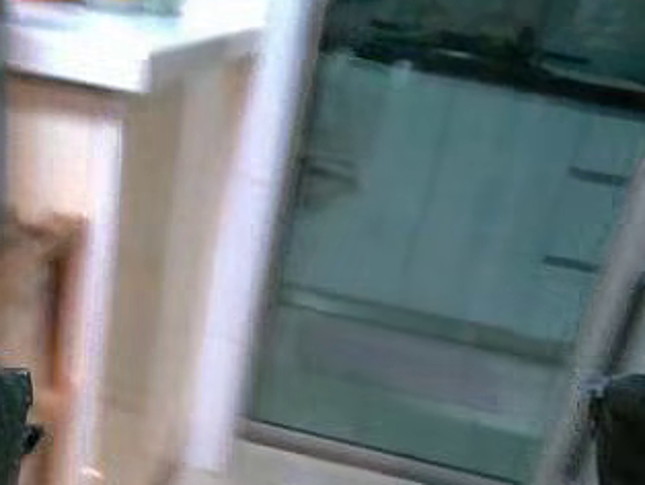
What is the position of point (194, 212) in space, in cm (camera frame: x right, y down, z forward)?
(-16.5, -3.7, 104.9)

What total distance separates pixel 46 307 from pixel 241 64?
47.2cm

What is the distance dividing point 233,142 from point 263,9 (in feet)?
0.59

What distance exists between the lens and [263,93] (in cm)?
115.7

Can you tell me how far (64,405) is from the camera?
0.81m

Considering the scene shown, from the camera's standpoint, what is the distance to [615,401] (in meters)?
0.10

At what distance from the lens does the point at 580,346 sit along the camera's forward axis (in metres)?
1.33

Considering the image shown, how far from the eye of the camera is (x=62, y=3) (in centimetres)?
99.2

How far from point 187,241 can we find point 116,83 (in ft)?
1.16

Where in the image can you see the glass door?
[457, 239]

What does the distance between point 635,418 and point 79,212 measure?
0.72m

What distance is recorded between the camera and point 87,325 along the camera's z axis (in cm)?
79.3

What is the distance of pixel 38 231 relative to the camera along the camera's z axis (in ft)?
2.37

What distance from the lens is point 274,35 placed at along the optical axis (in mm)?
1140

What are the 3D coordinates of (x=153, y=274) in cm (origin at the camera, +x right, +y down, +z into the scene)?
(-19.4, 3.7, 93.0)
